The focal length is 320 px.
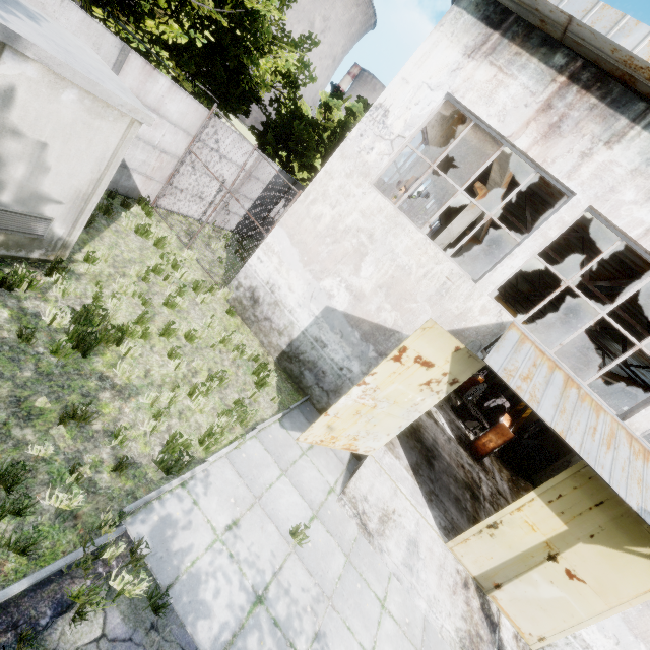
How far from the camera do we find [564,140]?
6867 mm

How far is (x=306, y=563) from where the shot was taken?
5.59 metres

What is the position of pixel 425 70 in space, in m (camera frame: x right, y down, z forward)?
(2.39, -6.09, 7.77)

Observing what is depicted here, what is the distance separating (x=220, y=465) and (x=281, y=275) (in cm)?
545

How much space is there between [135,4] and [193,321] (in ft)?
26.7

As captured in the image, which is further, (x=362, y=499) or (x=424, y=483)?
(x=424, y=483)

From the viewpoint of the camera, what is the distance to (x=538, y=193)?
13000 mm

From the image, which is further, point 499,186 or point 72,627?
point 499,186

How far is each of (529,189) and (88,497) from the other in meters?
16.4

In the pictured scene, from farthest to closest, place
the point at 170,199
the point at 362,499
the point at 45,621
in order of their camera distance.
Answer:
the point at 170,199, the point at 362,499, the point at 45,621

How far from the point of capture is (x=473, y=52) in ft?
24.2

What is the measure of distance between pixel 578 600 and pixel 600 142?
32.5ft

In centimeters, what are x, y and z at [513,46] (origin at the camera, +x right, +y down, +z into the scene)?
(411, -609, 710)

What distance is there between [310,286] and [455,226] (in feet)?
20.2

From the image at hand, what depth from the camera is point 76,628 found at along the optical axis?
3049mm

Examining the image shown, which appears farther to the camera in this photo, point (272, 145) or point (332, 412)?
point (272, 145)

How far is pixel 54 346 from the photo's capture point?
17.1 ft

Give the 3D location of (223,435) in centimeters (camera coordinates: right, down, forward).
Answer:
(-184, 201, 591)

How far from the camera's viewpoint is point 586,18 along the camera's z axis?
20.1 feet

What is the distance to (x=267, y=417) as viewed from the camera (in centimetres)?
763

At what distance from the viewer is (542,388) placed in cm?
638

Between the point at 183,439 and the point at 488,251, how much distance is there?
3028 cm

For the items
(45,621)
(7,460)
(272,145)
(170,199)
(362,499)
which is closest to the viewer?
(45,621)
